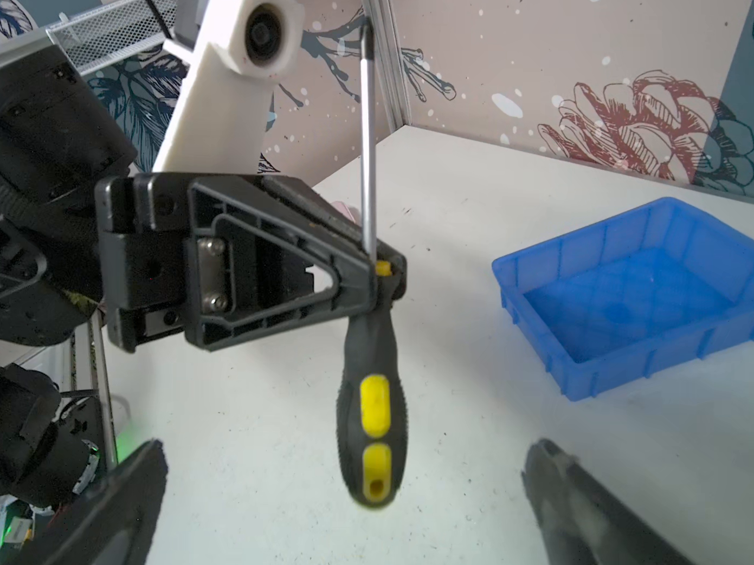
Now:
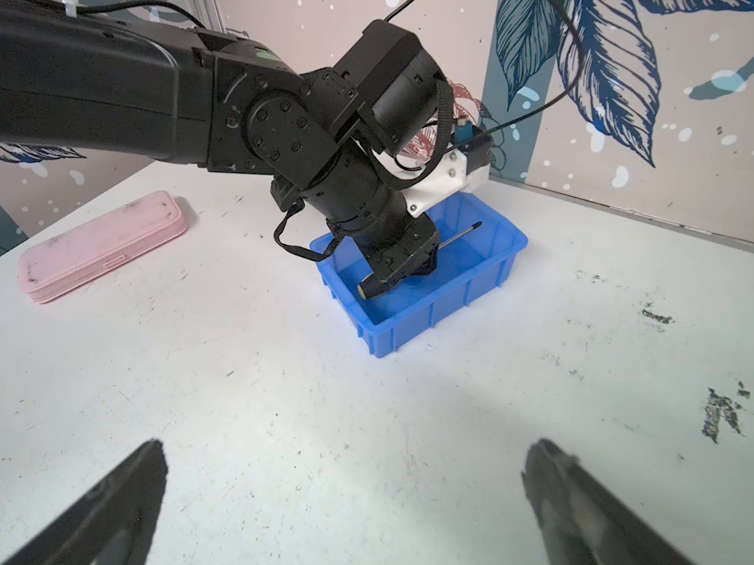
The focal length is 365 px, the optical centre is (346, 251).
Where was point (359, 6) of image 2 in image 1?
[549, 6]
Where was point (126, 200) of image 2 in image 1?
hidden
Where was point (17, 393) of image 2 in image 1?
[228, 361]
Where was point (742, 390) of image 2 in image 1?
out of view
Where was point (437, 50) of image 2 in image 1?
[651, 44]
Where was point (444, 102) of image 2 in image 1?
moved
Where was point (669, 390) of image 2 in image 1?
out of view
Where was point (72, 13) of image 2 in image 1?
moved
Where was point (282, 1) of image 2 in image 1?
[462, 14]
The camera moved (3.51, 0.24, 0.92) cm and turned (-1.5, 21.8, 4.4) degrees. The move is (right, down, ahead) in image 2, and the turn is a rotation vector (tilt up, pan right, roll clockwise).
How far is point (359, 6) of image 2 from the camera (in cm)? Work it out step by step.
In image 1: (549, 6)
Lens distortion: small, but non-square pixels can throw off triangulation
Depth by eye: about 56.0 cm
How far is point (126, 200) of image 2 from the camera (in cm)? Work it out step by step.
In image 1: hidden, so can't triangulate
Depth by eye: about 59.9 cm
